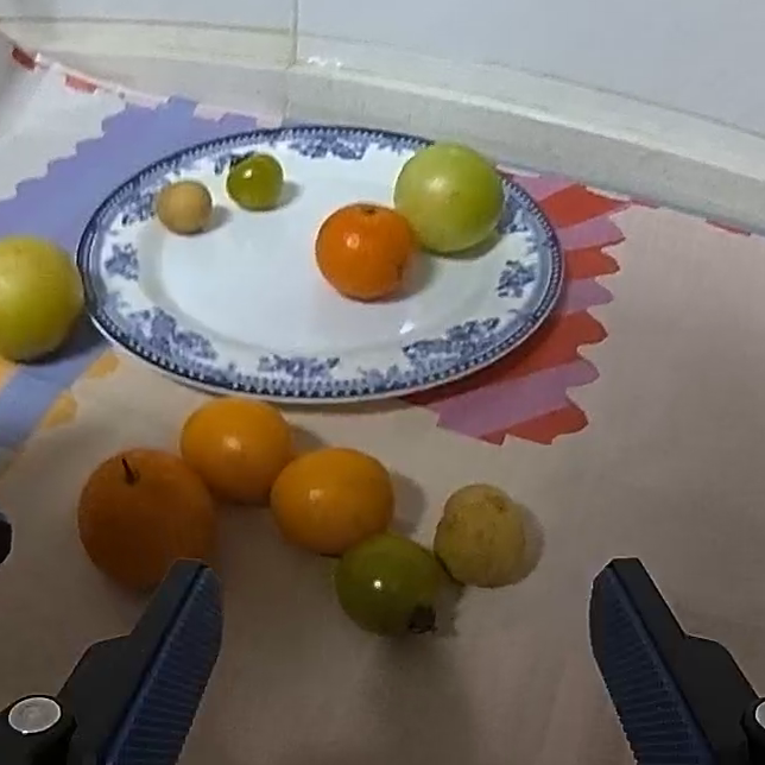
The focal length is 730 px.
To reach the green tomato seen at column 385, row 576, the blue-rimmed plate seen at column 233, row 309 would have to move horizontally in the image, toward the right.
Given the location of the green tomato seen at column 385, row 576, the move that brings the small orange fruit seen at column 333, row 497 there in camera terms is 15 mm to the right, 19 mm down and 15 mm back.
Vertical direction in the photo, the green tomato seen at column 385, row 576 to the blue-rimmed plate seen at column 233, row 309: up.
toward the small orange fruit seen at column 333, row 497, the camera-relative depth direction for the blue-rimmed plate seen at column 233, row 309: closer
